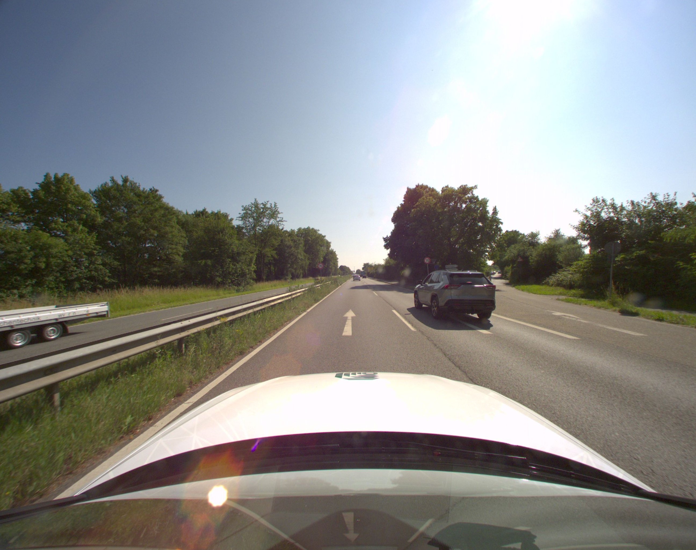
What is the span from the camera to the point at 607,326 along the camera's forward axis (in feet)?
25.3

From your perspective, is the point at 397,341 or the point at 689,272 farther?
the point at 689,272

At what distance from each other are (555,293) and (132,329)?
85.5ft

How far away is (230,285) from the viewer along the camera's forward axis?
101 feet

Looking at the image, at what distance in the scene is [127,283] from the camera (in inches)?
1128

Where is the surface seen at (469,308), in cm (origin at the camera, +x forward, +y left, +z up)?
(715, -320, -94)

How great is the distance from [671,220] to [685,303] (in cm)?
526

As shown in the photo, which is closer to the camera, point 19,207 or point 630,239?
point 630,239

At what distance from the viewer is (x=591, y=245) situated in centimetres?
1803

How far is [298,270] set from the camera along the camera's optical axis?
70.4 meters

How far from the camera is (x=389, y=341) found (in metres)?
6.03

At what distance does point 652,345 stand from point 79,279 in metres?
34.7

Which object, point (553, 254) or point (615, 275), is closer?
point (615, 275)

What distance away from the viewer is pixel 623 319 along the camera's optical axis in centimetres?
891

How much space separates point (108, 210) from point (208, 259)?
10.5 metres

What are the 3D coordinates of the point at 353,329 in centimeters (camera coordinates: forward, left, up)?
(741, -1, -156)

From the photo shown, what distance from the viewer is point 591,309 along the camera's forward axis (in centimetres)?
1134

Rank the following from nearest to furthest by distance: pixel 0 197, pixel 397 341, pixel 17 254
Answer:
pixel 397 341 < pixel 17 254 < pixel 0 197

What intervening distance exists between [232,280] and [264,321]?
2596 centimetres

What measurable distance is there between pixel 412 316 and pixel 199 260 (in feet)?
90.0

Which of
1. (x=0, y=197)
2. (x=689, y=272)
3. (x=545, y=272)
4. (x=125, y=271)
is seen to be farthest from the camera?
(x=545, y=272)

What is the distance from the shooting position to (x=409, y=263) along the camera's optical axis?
131 ft

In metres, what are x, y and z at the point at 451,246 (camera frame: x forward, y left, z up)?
(34.28, -12.96, 3.55)
